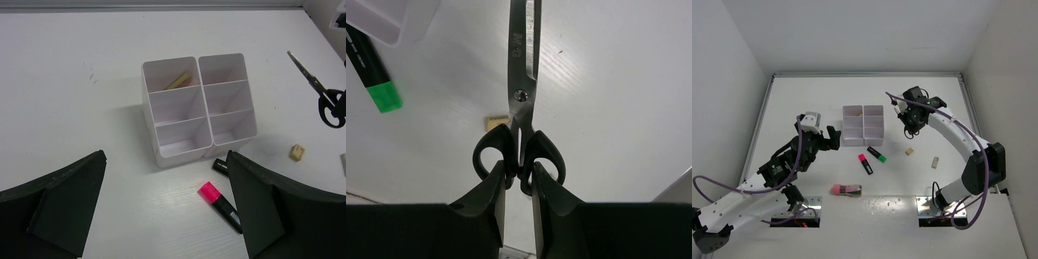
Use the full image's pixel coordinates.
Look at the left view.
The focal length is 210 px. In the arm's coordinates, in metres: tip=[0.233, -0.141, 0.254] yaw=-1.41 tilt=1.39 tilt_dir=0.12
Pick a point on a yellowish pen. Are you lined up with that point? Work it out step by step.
Yellowish pen: at (179, 80)
Going straight down, the gripper lands at: (142, 211)
Error right in the image ≈ 0.048 m
Error up in the image ≈ 0.217 m
Image right, in the arm's axes = (cos(yaw), sin(yaw)) = (cos(-1.41), sin(-1.41)) = (0.160, -0.987)
Image up, in the arm's axes = (-sin(yaw), cos(yaw)) = (0.987, 0.160)
Move = error right · image right + error up · image up = 0.048 · (0.160, -0.987) + 0.217 · (0.987, 0.160) = (0.222, -0.013) m
New position = tip + move = (0.233, -0.141) + (0.222, -0.013) = (0.455, -0.154) m
Length of the move = √(0.222² + (-0.013)²) = 0.222 m
Lined up (within 0.02 m)? 0.222 ≥ 0.02, so no
